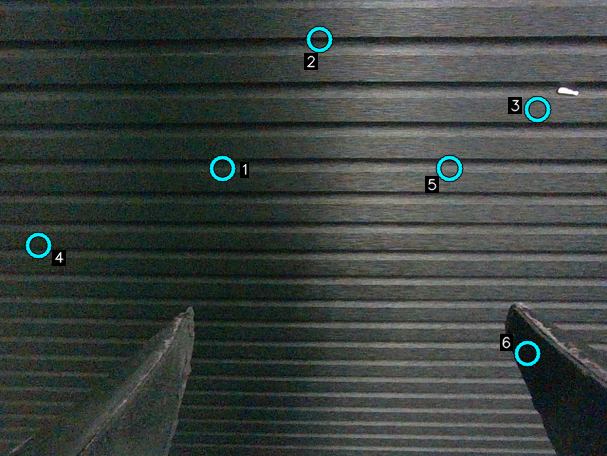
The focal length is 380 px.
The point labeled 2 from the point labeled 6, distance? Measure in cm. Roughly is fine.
19 centimeters.
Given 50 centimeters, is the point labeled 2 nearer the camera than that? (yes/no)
Yes.
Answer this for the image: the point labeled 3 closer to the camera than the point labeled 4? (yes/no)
Yes.
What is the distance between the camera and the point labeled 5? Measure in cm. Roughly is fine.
25 centimeters.
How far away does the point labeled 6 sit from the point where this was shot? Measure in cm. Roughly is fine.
9 centimeters.
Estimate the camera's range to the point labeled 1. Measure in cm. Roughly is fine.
25 centimeters.
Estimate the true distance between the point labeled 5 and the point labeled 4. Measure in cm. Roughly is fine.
30 centimeters.
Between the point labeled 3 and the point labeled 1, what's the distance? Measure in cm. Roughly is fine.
20 centimeters.
